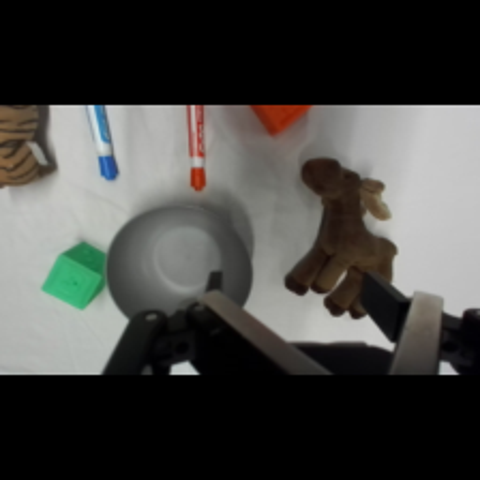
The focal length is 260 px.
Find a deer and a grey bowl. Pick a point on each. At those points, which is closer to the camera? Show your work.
Deer: pixel (346, 238), depth ≈ 30.4 cm
Grey bowl: pixel (181, 260), depth ≈ 36.0 cm
Depths: 30.4 < 36.0
Closer to the camera: deer
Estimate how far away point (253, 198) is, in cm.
34.2
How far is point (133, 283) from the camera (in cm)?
34.1
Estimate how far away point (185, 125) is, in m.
0.32
